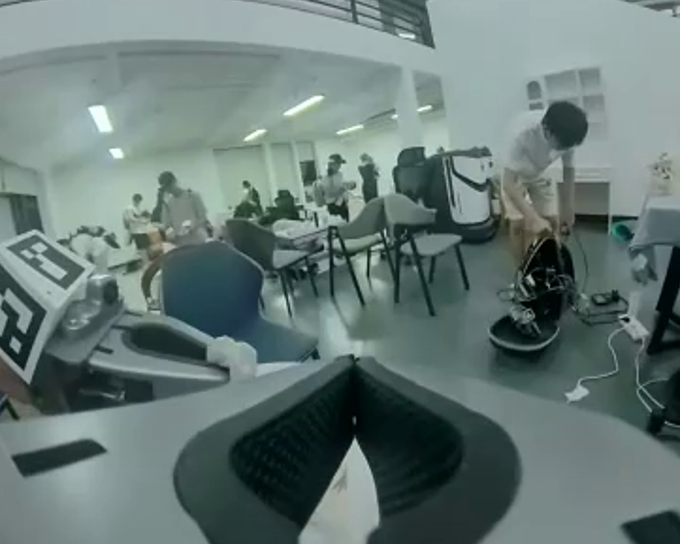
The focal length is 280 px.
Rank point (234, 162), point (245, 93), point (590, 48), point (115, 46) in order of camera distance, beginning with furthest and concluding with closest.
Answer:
point (234, 162) → point (245, 93) → point (590, 48) → point (115, 46)

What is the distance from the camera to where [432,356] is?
170.3 cm

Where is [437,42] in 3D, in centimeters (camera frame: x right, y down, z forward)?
(169.6, -388.8, 371.5)

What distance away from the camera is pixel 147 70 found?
2.440 metres

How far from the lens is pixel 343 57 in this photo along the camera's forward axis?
284.8 cm

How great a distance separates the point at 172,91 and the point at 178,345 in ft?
14.359

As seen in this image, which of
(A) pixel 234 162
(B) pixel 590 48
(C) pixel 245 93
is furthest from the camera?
(A) pixel 234 162

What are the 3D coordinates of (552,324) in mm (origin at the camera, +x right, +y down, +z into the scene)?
(1315, 383, 1553)

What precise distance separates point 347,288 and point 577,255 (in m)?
2.468

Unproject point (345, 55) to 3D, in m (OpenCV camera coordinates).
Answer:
(0.047, -2.602, 2.814)

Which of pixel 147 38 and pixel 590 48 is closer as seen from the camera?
pixel 147 38

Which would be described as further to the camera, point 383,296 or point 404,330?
point 383,296

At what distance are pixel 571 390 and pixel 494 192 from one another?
3.190 metres

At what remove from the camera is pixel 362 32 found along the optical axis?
2836 mm

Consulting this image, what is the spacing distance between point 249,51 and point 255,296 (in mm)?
2625

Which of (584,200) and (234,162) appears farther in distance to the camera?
(234,162)

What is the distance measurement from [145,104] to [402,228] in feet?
13.428

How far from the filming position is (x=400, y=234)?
80.43 inches

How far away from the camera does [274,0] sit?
2378 millimetres

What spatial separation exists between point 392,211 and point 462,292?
94.5 centimetres

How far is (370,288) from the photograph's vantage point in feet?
9.179

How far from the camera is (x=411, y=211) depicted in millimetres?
2184

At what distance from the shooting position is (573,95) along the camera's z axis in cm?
258.8
